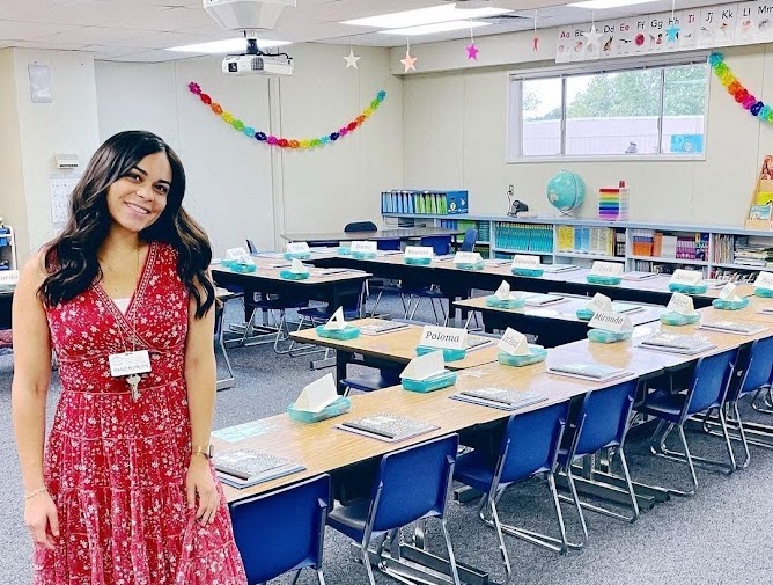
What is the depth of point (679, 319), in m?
5.043
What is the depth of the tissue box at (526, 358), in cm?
414.8
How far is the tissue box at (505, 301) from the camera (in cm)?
568.0
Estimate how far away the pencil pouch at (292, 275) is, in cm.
694.9
